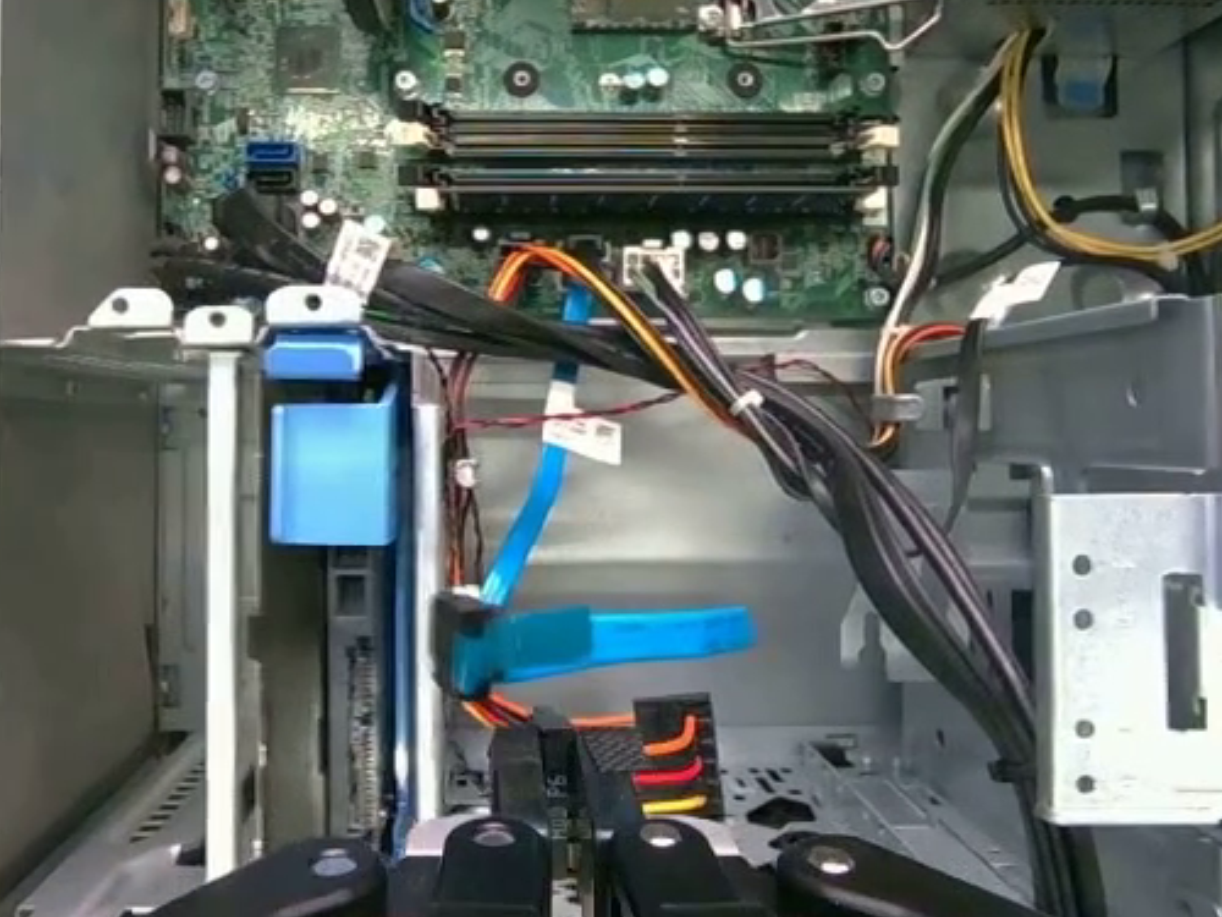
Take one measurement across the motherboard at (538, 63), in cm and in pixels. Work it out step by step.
Physical span: about 24.1 cm
Opposite edges: (164, 63), (890, 63)
Apparent span = 890 - 164 = 726 px
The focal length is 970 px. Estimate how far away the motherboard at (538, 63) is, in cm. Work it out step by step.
Depth = focal length * physical span / apparent span = 970 * 24.1 / 726 = 32.2 cm
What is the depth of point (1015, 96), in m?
0.302
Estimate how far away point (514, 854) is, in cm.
11.0
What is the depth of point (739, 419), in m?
0.264
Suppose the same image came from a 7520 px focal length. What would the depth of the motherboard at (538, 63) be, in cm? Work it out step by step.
Depth = focal length * physical span / apparent span = 7520 * 24.1 / 726 = 249.6 cm
